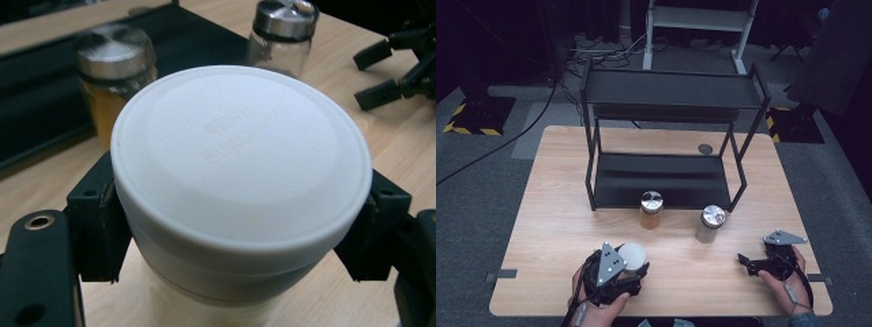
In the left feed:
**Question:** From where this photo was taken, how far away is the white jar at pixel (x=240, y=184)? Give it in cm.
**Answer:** About 6.5 cm

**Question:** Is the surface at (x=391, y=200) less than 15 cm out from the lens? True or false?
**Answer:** True

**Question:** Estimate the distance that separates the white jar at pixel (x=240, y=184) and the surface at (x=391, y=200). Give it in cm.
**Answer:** About 4.1 cm

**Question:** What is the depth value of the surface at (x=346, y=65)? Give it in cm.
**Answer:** About 41.1 cm

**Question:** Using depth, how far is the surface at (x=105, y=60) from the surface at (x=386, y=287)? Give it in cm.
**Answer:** About 23.8 cm

